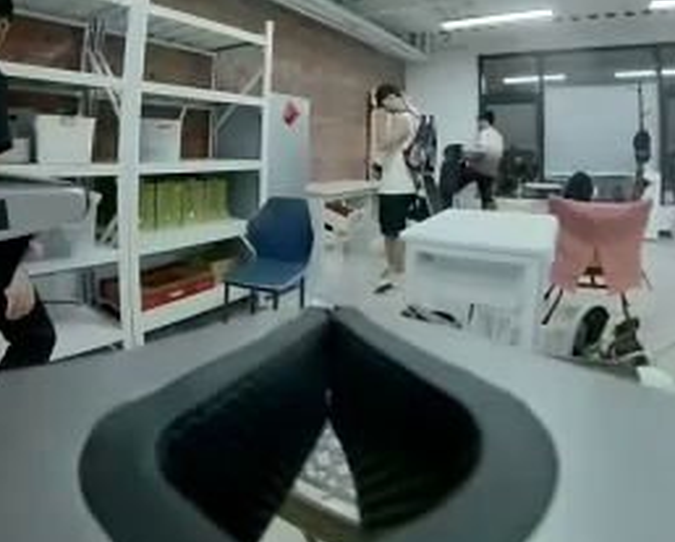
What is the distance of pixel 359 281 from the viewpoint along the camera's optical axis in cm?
345.4

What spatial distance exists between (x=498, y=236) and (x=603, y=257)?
3.511ft

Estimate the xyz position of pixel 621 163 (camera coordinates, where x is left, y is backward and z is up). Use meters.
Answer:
(-3.894, -4.604, 1.174)

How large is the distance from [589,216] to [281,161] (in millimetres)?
2043

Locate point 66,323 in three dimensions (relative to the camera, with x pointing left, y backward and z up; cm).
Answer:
(142.3, -197.0, -37.0)

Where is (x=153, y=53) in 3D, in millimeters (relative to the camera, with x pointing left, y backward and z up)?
(1305, -2249, 1404)

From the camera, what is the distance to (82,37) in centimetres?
182.0

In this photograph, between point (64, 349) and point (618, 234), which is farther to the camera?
point (618, 234)

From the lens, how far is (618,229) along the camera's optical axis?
2069 millimetres

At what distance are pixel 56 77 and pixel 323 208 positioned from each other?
2.383 meters

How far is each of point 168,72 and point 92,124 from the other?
1127 mm

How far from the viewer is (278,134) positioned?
264.8cm

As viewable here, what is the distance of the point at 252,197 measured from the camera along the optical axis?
2.635m

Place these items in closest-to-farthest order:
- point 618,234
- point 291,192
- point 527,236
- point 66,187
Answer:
point 66,187 → point 527,236 → point 618,234 → point 291,192

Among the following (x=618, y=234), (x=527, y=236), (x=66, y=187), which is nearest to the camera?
(x=66, y=187)

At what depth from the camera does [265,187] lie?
2592mm

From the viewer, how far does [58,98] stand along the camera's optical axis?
1840 mm

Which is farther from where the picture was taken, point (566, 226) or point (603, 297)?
point (603, 297)

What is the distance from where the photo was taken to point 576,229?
2188 mm

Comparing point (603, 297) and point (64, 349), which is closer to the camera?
point (64, 349)

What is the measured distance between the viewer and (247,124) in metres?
2.563

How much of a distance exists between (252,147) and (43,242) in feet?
4.853

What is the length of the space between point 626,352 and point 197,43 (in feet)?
9.676
